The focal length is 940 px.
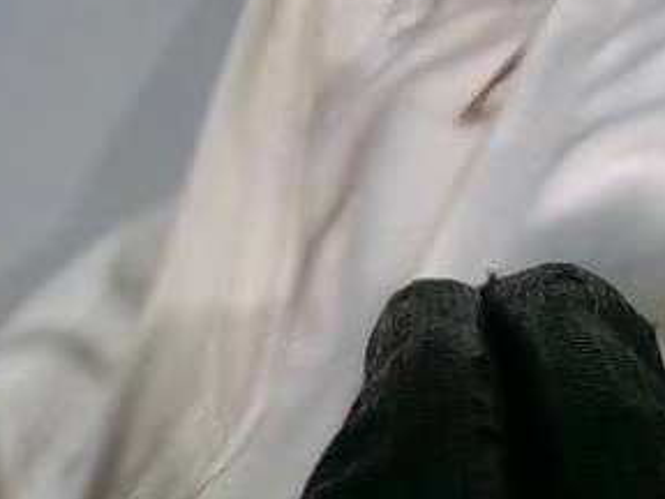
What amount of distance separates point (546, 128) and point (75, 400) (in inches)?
3.47

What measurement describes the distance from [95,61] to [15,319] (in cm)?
6.0

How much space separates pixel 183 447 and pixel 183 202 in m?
0.042

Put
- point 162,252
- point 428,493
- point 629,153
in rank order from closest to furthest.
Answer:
point 428,493, point 629,153, point 162,252

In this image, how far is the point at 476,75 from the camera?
156 mm

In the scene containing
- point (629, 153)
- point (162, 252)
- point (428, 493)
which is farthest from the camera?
point (162, 252)

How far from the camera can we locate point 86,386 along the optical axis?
160 mm

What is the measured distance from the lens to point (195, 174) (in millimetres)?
167

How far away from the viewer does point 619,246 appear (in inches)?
4.68

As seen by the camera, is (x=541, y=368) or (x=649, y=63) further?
(x=649, y=63)

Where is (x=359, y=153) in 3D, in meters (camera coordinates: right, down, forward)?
(0.005, -0.017, 0.160)

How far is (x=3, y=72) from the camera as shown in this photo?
19.8 centimetres

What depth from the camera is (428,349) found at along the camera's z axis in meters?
0.079

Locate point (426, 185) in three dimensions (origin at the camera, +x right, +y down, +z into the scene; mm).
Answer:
(15, -10, 151)

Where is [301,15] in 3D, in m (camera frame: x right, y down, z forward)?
(-0.006, -0.046, 0.184)

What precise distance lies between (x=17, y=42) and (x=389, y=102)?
0.287 feet

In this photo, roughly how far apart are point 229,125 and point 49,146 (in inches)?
1.65

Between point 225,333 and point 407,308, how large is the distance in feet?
0.240

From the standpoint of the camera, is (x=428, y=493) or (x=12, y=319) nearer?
(x=428, y=493)

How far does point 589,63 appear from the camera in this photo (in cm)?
14.0

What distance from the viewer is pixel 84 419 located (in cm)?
15.8

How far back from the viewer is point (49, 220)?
183mm

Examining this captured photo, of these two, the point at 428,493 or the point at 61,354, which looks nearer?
the point at 428,493
